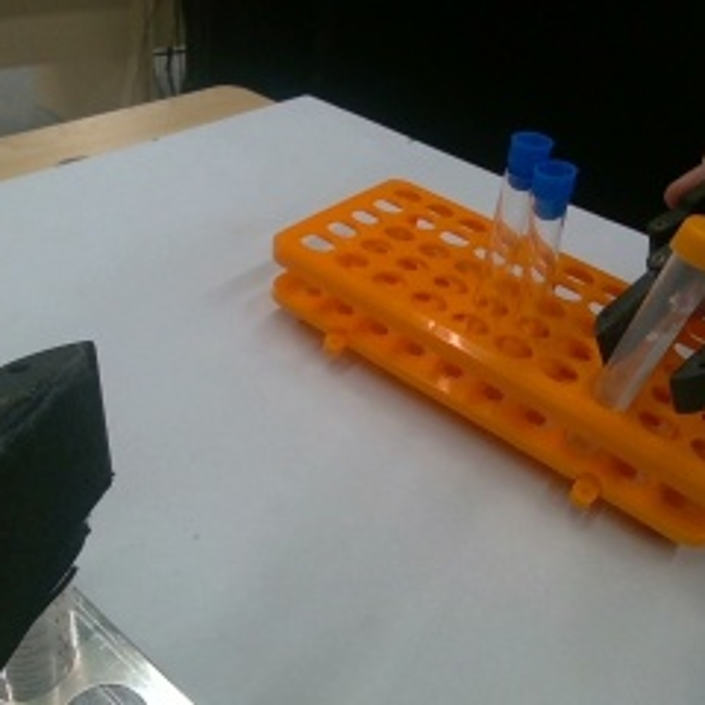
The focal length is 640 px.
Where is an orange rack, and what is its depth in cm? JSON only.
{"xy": [436, 333], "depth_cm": 28.6}
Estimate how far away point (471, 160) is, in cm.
123.8
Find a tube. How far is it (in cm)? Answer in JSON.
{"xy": [659, 315], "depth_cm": 23.7}
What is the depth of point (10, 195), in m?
0.403
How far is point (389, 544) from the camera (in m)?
0.251
